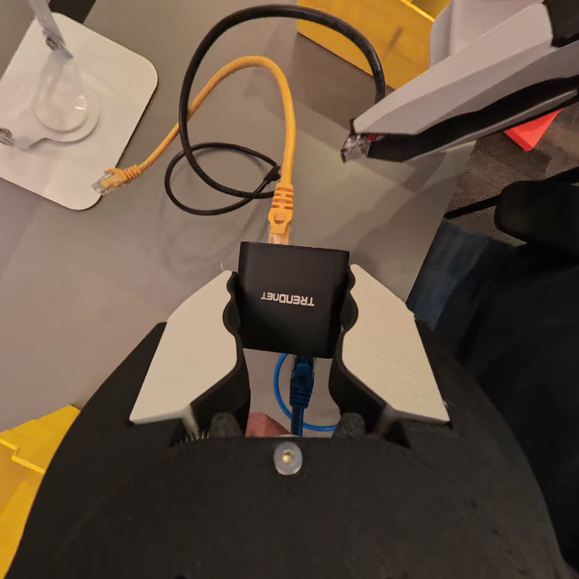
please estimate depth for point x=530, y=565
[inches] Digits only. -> 1.6
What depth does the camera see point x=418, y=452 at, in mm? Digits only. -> 53
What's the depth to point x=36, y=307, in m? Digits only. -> 0.318
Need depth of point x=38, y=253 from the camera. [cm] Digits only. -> 31.9
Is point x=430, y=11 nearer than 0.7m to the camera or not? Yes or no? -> yes
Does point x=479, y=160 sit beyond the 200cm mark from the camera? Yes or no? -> no
